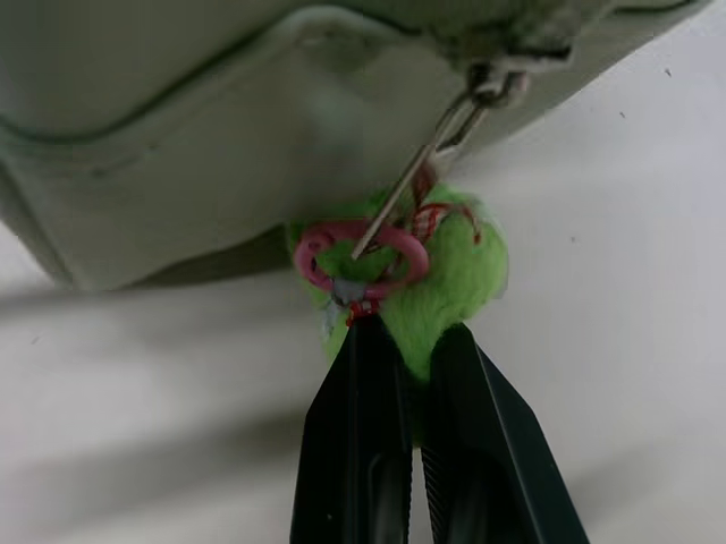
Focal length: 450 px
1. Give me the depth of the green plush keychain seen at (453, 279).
74 mm.
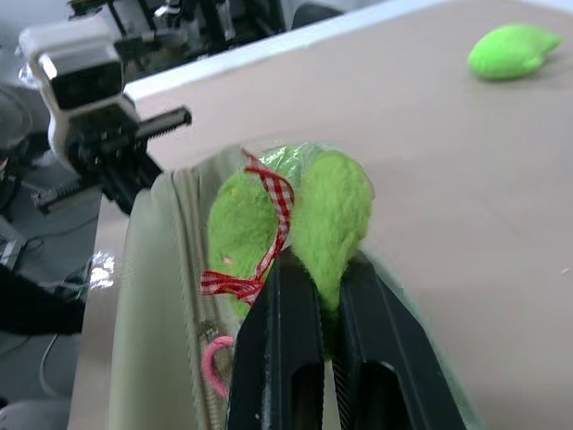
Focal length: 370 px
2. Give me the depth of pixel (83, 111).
252 mm.
